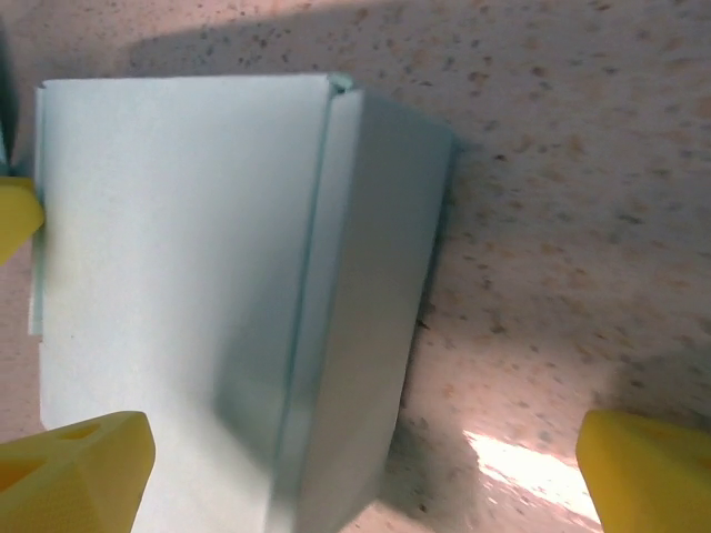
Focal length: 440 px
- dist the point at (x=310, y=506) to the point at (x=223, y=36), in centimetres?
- Around 15.7 centimetres
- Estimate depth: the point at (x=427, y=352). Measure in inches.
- Around 4.8 inches
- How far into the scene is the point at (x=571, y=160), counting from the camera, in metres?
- Around 0.097 metres
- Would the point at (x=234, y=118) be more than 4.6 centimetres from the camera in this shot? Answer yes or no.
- Yes
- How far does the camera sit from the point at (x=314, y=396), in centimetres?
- Around 8.7 centimetres
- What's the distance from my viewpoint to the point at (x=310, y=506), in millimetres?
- Around 96 millimetres
